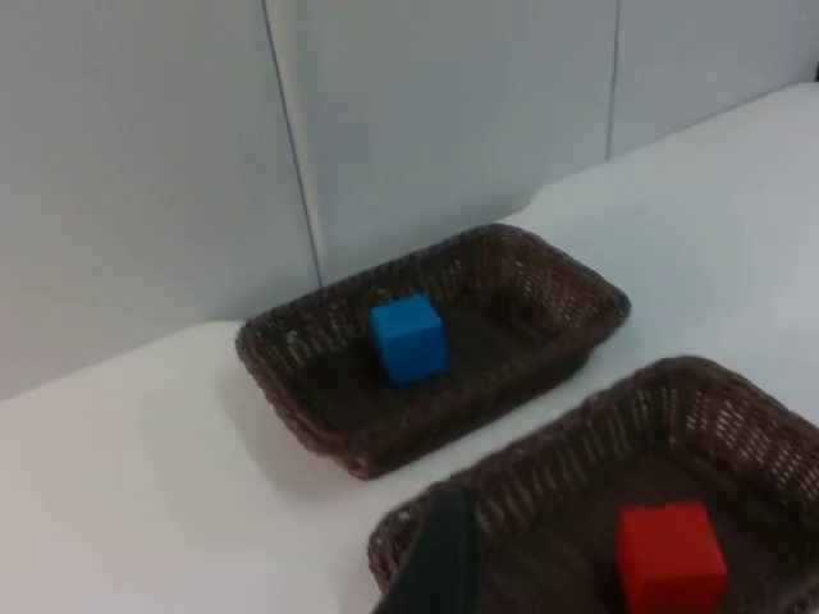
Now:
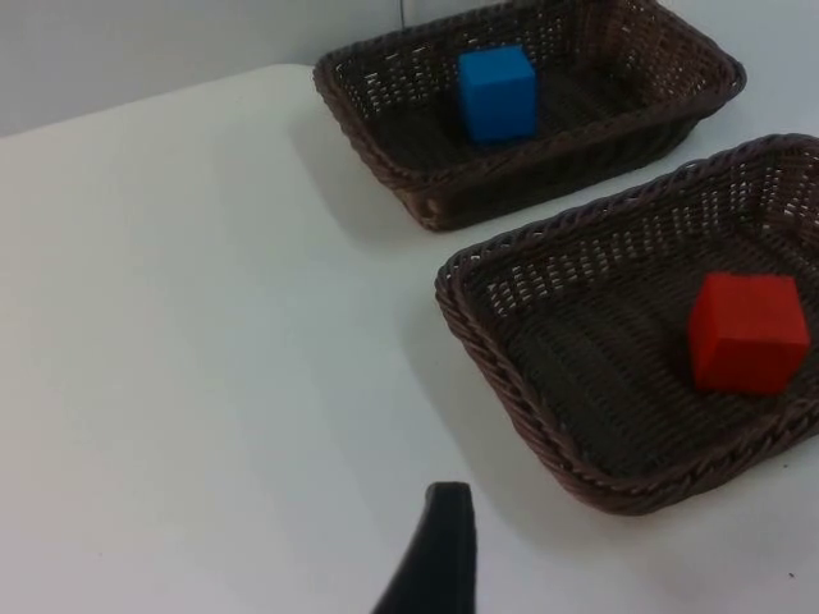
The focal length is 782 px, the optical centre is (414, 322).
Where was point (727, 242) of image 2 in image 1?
[640, 462]
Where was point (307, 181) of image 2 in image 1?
[237, 440]
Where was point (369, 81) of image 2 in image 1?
[289, 339]
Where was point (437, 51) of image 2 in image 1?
[350, 304]
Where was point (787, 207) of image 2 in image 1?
[688, 421]
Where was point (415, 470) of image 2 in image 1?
out of view
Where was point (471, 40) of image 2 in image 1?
[381, 290]
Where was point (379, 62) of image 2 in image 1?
[297, 321]
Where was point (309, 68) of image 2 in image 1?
[232, 329]
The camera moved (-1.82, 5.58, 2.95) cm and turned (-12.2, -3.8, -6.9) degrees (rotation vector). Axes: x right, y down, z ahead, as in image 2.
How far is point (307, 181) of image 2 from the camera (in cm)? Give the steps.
Match in image 1: (237, 440)
Lens distortion: small
Without the rotation = (237, 440) rotated by (12.2, 3.8, 6.9) degrees = (289, 254)
Shift in y = 254 - 181 = 73 px
Pixels from centre = 254 - 322 = -68 px
Depth = (focal length * move down - pixels from centre * move ahead) / shift = (782 * 5.58 - (-68) * 2.95) / 73 = (4363.56 - (-200.6)) / 73 = 4564.16 / 73 = 62.5 cm
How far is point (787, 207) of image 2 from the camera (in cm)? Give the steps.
Match in image 1: (688, 421)
Lens distortion: small
Without the rotation = (688, 421) rotated by (12.2, 3.8, 6.9) degrees = (741, 290)
Shift in y = 290 - 207 = 83 px
Pixels from centre = 290 - 322 = -32 px
Depth = (focal length * move down - pixels from centre * move ahead) / shift = (782 * 5.58 - (-32) * 2.95) / 83 = (4363.56 - (-94.4)) / 83 = 4457.96 / 83 = 53.7 cm
